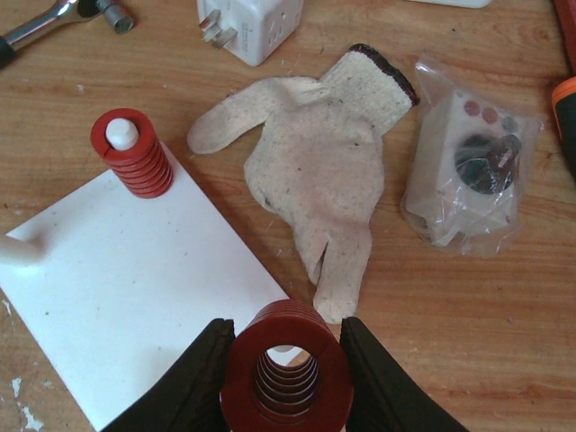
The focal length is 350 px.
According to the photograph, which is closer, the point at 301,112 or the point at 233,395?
the point at 233,395

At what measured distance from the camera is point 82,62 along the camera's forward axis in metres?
0.252

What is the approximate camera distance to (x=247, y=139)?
24.9cm

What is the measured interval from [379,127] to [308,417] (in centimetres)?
21.7

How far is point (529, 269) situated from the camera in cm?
24.7

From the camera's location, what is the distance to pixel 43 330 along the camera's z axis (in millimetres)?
187

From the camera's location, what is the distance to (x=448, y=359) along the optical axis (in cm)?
22.3

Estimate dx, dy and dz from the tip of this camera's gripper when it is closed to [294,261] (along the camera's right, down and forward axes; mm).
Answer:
(5, -2, 134)

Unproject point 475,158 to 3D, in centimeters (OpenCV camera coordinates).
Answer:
(11.2, -3.3, 20.4)

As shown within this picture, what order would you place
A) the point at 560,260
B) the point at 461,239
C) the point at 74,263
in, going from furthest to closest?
the point at 560,260 → the point at 461,239 → the point at 74,263

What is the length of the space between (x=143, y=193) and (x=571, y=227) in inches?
12.05

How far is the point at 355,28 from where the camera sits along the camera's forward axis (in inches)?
11.44

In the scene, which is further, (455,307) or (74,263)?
(455,307)

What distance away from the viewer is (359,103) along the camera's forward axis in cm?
26.1

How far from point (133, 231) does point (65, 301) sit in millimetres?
52

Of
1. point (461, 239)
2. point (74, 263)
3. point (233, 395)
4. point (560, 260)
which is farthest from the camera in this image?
point (560, 260)

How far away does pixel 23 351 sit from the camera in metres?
0.196

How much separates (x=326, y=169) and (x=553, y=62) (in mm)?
250

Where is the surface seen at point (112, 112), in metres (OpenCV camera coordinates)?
(-0.085, -0.050, 0.170)

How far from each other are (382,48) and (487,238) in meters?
0.175

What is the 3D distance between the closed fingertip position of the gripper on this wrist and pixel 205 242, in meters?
0.126

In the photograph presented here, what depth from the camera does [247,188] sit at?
0.240 m

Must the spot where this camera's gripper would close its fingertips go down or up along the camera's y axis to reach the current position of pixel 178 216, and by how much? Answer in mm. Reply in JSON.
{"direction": "up", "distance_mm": 32}

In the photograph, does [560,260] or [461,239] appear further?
[560,260]

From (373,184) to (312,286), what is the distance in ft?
0.251

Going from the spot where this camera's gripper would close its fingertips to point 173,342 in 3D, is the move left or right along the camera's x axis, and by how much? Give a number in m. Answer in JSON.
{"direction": "left", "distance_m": 0.063}

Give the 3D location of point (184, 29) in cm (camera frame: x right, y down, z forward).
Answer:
(-7.9, -14.4, 27.0)
